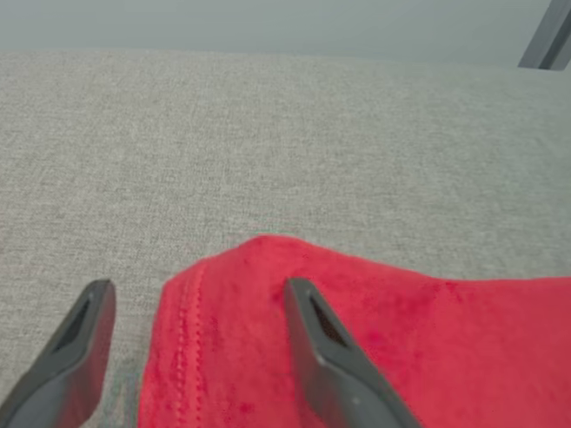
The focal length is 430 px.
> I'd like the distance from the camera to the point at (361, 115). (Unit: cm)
23.5 cm
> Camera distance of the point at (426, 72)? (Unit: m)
0.288 m
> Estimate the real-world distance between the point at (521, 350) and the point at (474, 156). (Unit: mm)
105 mm
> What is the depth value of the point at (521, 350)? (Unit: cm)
13.0 cm
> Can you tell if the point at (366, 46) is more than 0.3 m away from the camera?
yep
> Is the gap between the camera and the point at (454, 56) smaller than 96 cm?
yep
